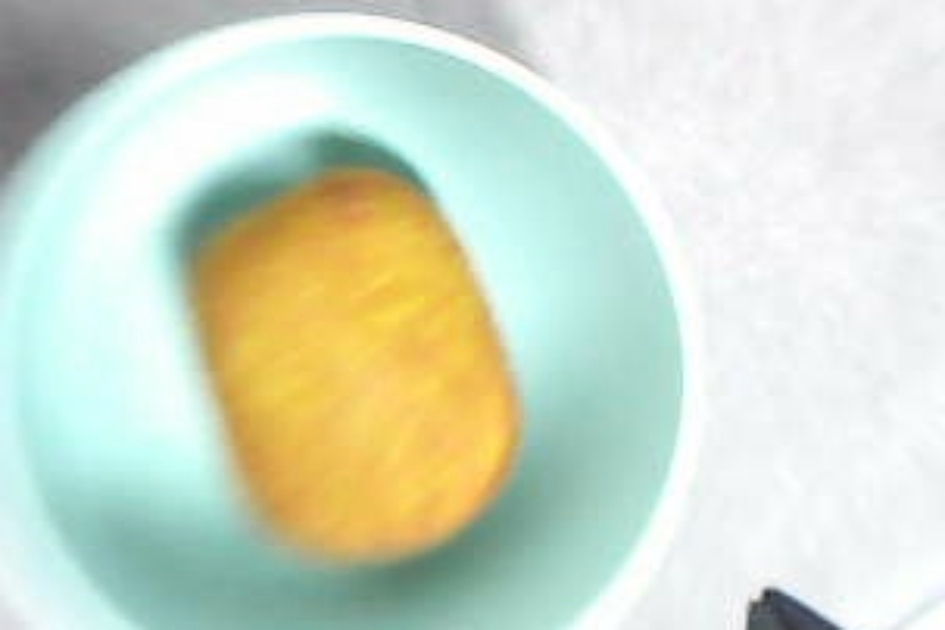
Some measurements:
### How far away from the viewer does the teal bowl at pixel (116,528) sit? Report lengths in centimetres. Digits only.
26.8

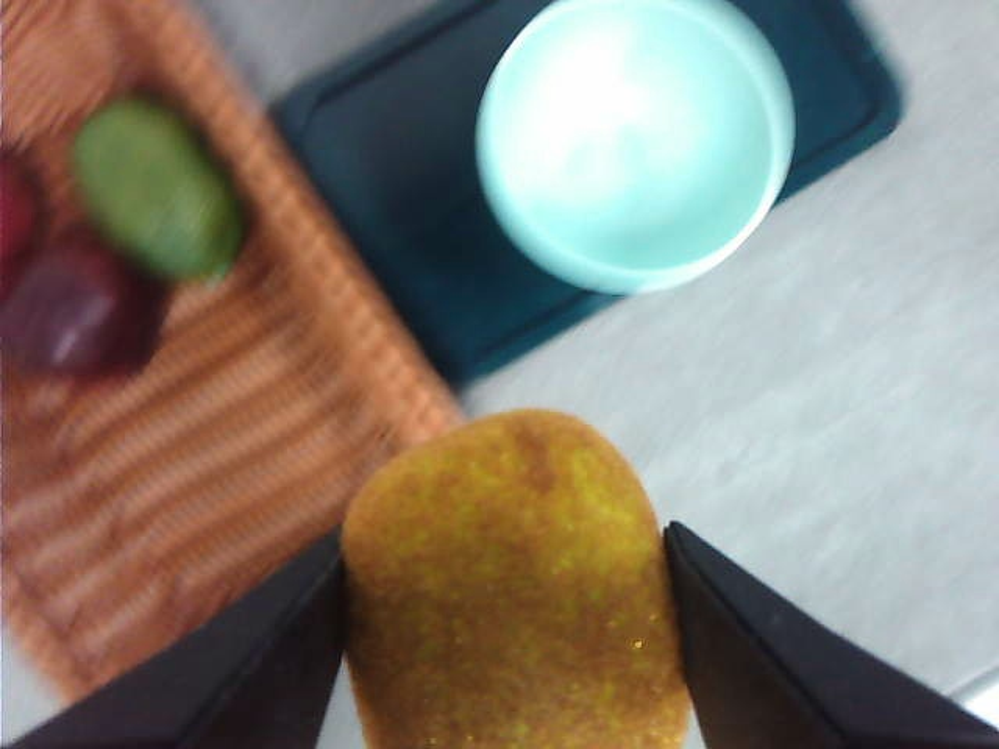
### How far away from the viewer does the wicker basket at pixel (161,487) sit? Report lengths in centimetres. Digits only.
33.6

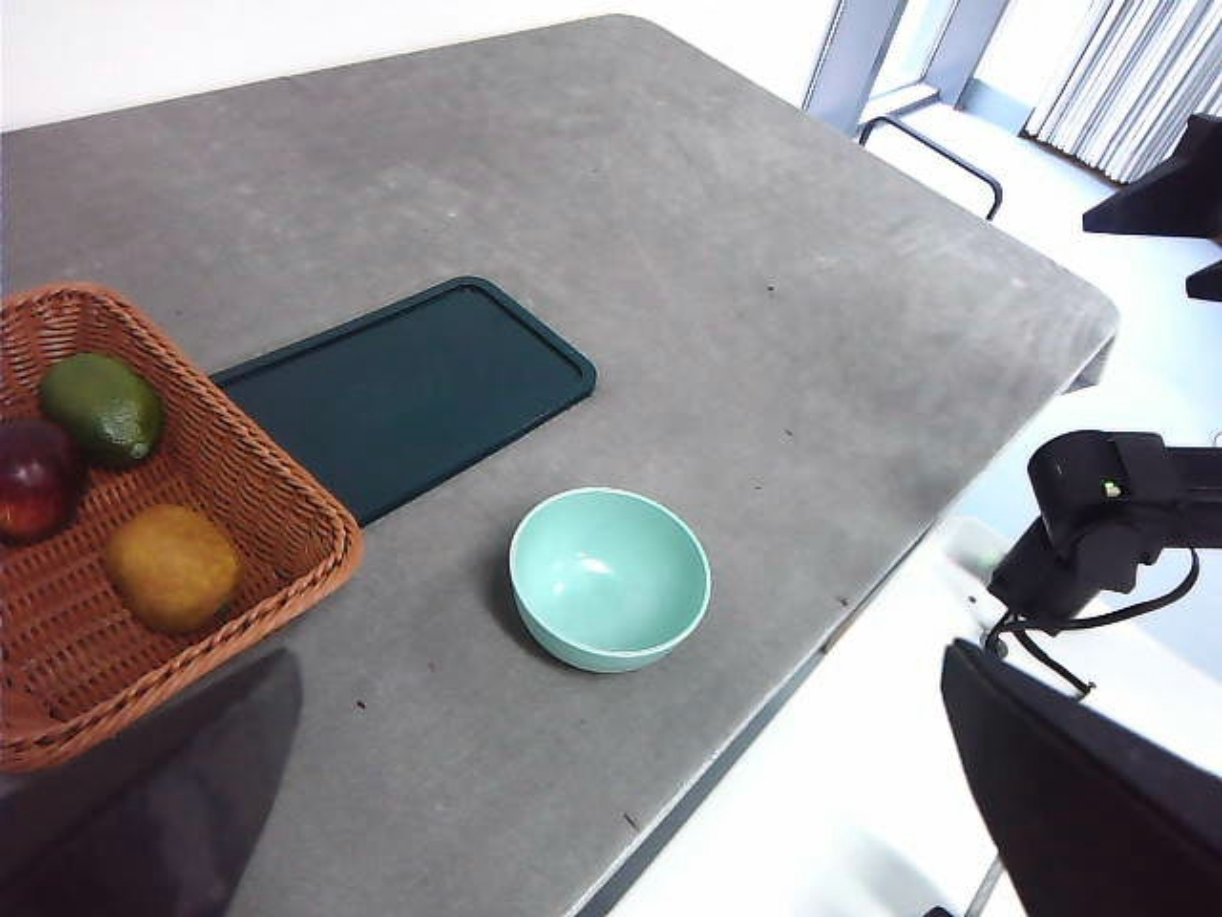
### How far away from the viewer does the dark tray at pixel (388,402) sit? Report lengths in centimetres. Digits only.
62.8

